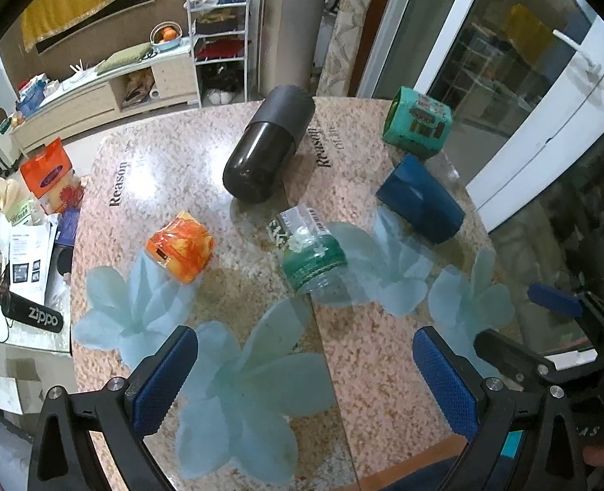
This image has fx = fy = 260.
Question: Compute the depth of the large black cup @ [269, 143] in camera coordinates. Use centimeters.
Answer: 28.9 centimeters

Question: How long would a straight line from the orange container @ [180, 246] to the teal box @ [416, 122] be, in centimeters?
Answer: 36.2 centimeters

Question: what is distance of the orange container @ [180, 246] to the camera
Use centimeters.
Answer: 22.9 centimeters

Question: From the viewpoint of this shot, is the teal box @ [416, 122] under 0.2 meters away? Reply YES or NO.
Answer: NO

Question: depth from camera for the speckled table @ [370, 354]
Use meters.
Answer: 0.267 meters

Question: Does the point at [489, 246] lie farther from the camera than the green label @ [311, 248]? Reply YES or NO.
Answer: YES

